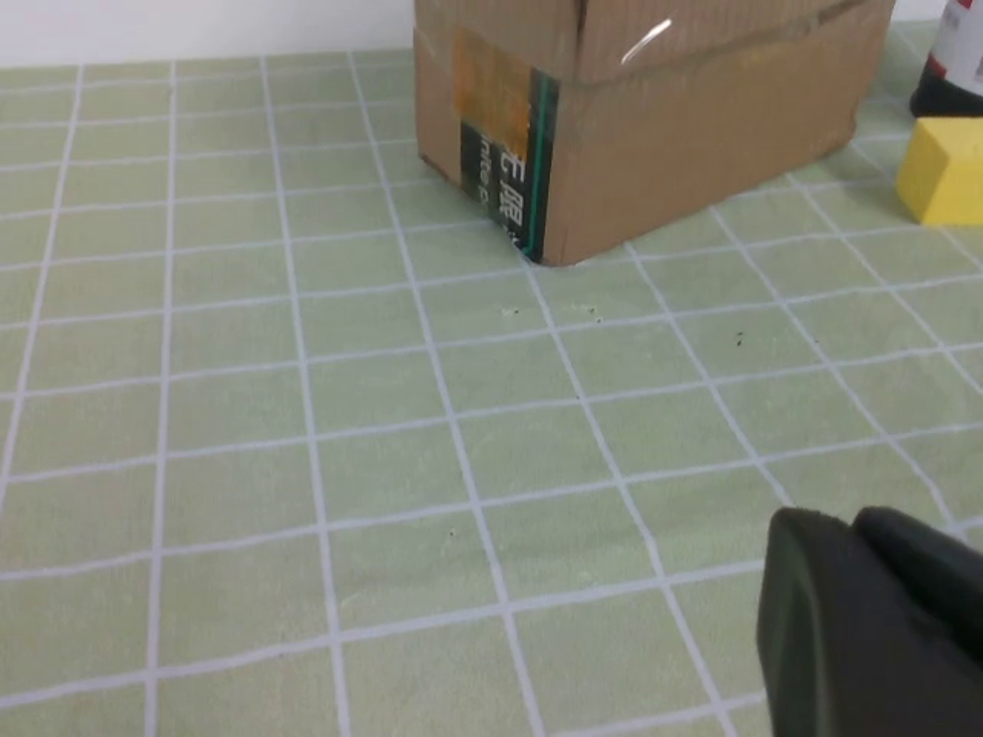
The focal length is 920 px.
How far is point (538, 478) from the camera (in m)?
0.301
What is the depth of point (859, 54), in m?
0.426
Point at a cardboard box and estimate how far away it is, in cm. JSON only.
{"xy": [595, 118], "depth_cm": 34.5}
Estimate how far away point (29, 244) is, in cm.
39.0
